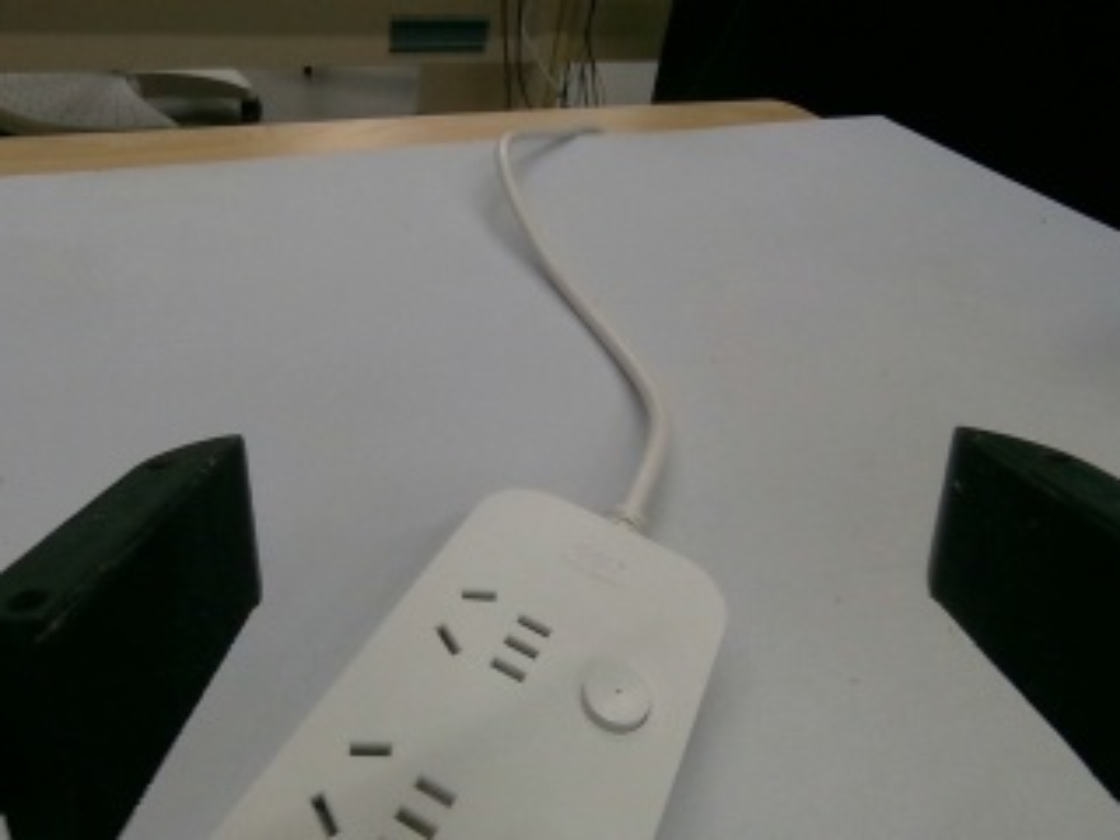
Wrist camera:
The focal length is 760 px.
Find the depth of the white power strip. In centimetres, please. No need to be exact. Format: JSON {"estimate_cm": 15}
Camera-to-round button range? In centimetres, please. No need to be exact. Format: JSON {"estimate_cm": 16}
